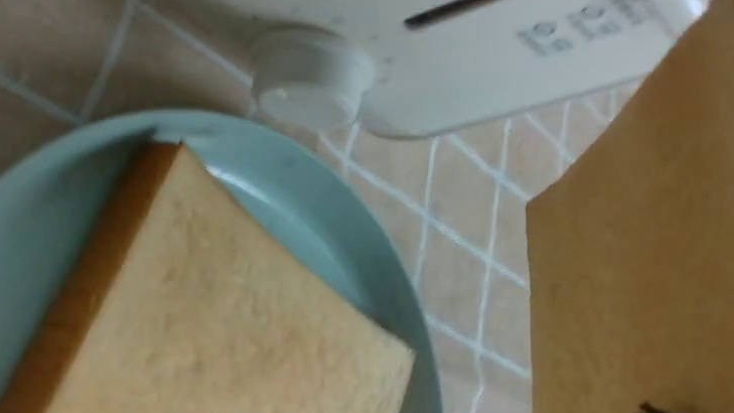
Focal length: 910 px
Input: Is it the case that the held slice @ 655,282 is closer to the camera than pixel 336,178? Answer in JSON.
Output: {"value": true}
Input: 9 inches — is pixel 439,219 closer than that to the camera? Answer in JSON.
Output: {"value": false}
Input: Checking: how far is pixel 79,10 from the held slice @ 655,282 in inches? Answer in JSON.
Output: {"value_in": 7.5}
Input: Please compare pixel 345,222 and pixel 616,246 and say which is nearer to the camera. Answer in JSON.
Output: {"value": "pixel 616,246"}
